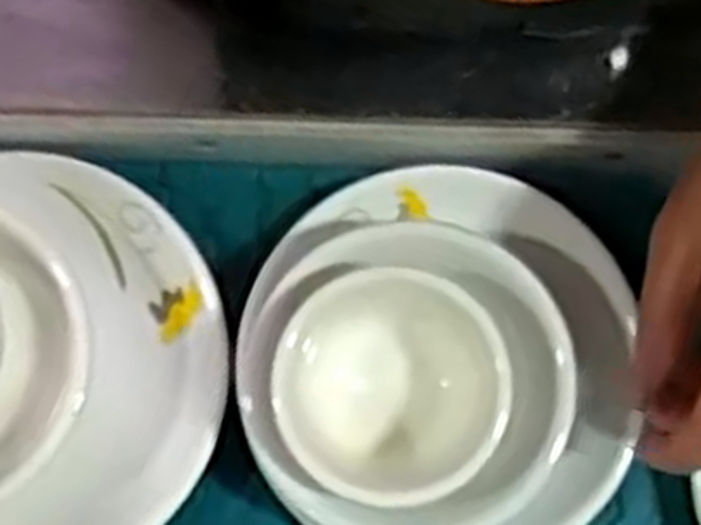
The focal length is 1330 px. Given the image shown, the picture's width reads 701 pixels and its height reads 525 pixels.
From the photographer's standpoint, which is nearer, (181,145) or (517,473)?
(517,473)

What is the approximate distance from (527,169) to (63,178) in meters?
0.178

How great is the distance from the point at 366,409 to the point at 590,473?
0.084 metres

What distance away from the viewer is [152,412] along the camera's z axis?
49.7 centimetres

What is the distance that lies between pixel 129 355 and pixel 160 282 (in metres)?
0.030

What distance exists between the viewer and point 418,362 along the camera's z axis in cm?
48.0

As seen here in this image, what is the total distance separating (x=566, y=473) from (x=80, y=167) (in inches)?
8.36

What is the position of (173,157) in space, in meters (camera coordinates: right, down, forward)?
(-0.070, -0.042, 0.525)

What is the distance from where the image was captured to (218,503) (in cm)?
50.1

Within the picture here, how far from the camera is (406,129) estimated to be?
49.0 centimetres

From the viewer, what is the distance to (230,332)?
0.496 m

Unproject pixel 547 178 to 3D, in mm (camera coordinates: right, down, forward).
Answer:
(76, -33, 514)

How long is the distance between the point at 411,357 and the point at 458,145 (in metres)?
0.082

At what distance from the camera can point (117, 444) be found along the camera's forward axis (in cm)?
49.5

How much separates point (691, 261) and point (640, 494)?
0.115 metres

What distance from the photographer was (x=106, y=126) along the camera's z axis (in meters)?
0.496

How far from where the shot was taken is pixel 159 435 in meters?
0.495

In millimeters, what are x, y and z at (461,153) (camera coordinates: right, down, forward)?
(42, -41, 504)

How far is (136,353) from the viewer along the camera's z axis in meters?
0.506

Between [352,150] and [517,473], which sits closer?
[517,473]
